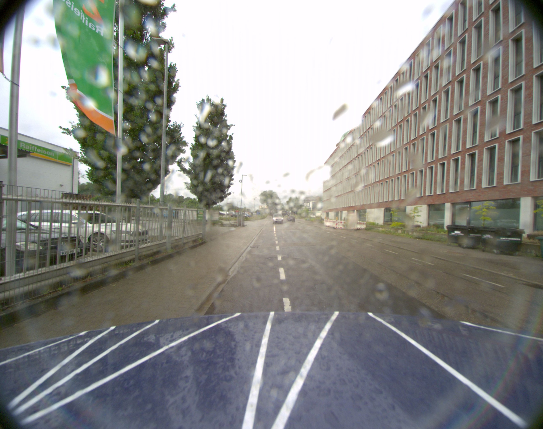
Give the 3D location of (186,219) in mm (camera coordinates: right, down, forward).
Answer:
(-3671, 97, 8136)

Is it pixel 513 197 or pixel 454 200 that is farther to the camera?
pixel 454 200

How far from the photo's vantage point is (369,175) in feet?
109

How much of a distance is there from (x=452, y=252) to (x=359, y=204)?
90.1 feet

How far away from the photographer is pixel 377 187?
1185 inches

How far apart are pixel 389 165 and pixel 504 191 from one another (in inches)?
615

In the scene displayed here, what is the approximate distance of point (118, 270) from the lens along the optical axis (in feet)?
15.0

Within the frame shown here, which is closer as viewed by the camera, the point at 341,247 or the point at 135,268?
the point at 135,268

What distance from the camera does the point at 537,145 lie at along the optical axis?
11.2 meters

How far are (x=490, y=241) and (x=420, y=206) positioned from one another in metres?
12.4

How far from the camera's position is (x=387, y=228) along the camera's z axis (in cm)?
2234

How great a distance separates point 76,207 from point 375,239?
17.8 meters

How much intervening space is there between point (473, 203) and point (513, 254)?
7.78m

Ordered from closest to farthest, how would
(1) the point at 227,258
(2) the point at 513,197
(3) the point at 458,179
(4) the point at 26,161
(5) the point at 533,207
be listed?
(1) the point at 227,258
(5) the point at 533,207
(2) the point at 513,197
(3) the point at 458,179
(4) the point at 26,161

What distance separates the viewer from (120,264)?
15.1 feet

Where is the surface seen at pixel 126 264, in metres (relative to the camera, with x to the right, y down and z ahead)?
(-3.64, 1.18, 4.76)

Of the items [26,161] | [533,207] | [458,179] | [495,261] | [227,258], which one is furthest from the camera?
[26,161]

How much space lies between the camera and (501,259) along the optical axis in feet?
30.7

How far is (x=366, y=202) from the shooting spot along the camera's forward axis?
112ft

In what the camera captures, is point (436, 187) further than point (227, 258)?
Yes

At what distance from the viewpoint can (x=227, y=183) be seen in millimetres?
21293

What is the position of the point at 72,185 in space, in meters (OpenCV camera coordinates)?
(-23.87, -3.69, 22.74)

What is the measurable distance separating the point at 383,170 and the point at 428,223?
12.0m
